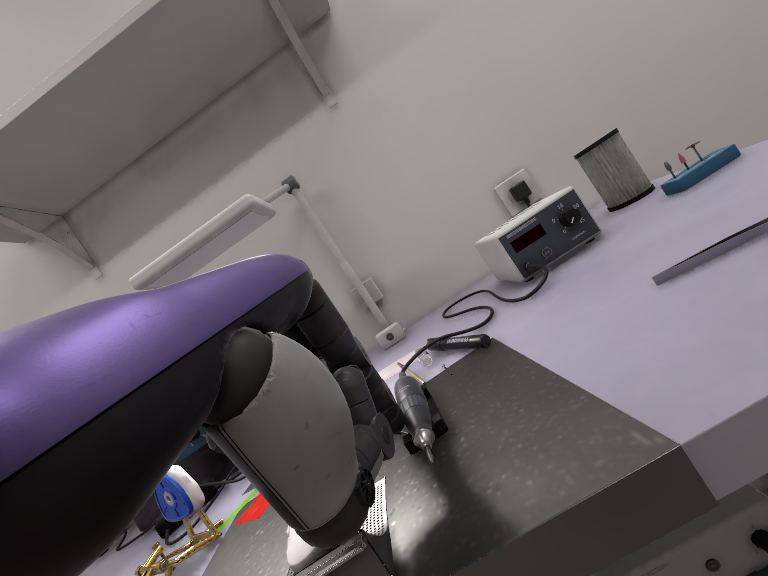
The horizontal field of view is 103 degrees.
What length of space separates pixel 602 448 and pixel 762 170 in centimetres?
42.8

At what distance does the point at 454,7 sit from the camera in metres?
0.734

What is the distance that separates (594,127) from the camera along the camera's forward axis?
73.3cm

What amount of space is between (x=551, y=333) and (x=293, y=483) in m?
0.272

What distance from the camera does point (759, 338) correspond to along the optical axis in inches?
6.37

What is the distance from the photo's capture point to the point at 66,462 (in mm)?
65

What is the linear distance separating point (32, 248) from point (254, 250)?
0.609 meters

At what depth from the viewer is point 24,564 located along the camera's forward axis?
0.063 meters

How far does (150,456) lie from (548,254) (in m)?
0.532

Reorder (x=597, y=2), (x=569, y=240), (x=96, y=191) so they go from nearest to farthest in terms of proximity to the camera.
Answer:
(x=569, y=240) → (x=597, y=2) → (x=96, y=191)

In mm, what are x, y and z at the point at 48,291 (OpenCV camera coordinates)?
(-904, 9, 833)

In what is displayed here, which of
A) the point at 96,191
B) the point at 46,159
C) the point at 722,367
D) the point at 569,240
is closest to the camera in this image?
the point at 722,367

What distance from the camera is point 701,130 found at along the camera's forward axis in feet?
2.366

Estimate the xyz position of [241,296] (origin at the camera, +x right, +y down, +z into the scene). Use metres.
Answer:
(-0.061, 0.004, 0.132)

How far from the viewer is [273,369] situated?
119 millimetres

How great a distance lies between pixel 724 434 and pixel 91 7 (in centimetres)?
134.4

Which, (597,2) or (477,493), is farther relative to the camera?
(597,2)

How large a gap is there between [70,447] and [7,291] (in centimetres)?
123.0

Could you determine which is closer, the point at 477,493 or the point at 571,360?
the point at 477,493

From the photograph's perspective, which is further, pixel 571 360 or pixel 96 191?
pixel 96 191

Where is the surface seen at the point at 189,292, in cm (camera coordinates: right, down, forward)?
(-7.2, 0.2, 11.5)

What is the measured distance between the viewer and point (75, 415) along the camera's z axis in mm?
68

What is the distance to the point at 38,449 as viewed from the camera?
2.44 inches
